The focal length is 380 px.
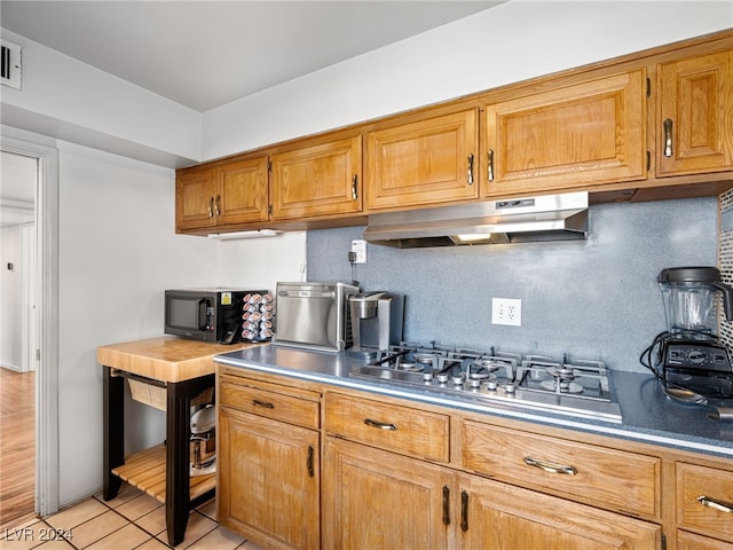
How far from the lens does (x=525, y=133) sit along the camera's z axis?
1.47 meters

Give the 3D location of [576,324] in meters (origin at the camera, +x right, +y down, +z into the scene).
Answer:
(0.93, 0.22, 1.67)

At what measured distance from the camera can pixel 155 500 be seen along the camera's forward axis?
219 centimetres

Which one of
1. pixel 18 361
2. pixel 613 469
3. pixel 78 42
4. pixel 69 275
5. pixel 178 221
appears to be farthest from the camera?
pixel 18 361

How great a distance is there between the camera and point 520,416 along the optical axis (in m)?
1.15

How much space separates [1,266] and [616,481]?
7.21 metres

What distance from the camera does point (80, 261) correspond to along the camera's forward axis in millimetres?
2188

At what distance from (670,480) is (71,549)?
2.43 metres

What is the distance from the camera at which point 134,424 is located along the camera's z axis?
242cm

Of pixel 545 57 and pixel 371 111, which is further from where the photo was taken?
pixel 371 111

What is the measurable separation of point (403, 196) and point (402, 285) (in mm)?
562

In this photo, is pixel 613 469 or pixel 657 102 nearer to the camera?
pixel 613 469

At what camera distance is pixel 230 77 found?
2.07 meters

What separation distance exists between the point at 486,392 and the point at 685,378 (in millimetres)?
703

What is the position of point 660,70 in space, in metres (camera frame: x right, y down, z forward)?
(0.99, -0.69, 1.27)

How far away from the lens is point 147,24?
1639 mm

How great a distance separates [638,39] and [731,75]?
30cm

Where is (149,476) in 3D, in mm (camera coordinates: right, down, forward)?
(-1198, 1110, 2080)

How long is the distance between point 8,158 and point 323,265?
2527 mm

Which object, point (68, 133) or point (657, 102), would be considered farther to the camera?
point (68, 133)

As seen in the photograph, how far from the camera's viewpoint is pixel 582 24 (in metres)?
1.37

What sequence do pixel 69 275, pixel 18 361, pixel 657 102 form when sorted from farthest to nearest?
1. pixel 18 361
2. pixel 69 275
3. pixel 657 102

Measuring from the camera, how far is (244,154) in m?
2.28
